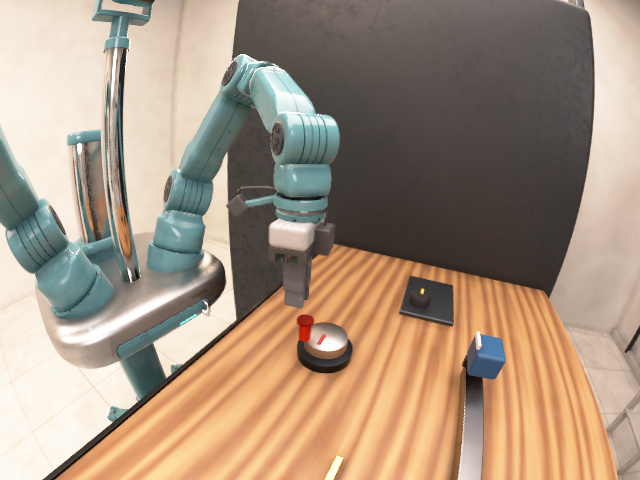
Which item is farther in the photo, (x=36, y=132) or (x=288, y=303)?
(x=36, y=132)

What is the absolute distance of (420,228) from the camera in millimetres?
829

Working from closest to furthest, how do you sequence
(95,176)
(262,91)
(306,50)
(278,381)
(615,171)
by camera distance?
(262,91)
(278,381)
(95,176)
(306,50)
(615,171)

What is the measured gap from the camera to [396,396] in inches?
15.21

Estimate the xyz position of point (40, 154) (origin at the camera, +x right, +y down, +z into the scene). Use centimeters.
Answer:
(-248.2, -75.9, 149.6)

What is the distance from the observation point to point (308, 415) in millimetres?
350

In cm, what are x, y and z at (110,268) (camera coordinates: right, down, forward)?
(-53.6, 7.3, 57.1)

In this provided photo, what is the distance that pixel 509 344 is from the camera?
0.488m

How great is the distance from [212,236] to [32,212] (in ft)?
9.685

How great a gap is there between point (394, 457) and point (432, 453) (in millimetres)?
56

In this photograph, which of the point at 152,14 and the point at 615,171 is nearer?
the point at 615,171

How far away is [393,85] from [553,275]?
0.788 meters

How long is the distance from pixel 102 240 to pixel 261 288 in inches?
27.77

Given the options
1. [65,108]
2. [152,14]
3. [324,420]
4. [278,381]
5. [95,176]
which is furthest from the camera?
[152,14]

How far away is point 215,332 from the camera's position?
1.706 m

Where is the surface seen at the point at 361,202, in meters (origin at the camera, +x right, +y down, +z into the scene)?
(0.133, -0.120, 0.882)

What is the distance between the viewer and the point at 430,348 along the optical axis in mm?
494

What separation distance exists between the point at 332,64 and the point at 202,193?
56.9 cm

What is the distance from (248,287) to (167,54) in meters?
3.078

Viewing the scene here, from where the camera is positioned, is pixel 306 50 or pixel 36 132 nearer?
pixel 306 50

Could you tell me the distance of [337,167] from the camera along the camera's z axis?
34.51 inches

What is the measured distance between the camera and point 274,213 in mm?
1030

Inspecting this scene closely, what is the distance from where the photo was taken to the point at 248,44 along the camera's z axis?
846 mm
